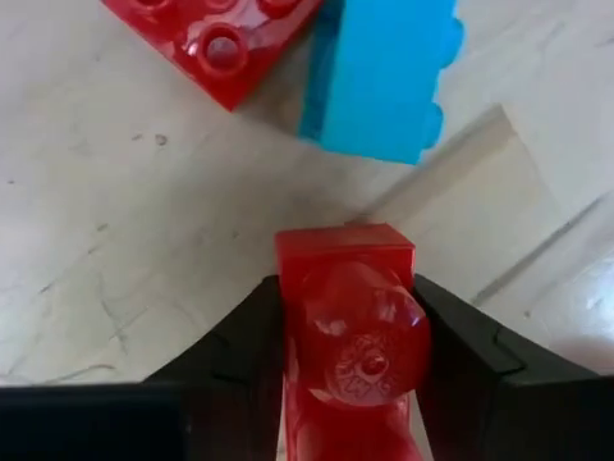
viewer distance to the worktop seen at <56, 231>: 0.100 meters
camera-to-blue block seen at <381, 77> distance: 0.073 meters
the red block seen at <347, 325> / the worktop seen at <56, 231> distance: 0.074 meters
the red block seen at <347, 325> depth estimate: 0.076 meters
